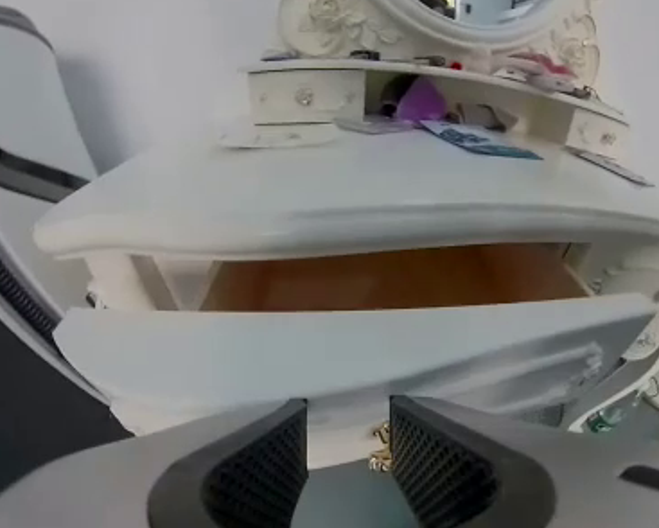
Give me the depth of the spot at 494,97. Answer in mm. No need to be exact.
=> ~390 millimetres
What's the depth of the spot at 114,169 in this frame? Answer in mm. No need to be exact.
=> ~256 millimetres
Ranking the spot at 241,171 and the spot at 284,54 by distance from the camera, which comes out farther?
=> The spot at 284,54
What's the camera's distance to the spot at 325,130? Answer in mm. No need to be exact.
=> ~327 millimetres
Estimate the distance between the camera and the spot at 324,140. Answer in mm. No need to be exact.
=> ~279 millimetres
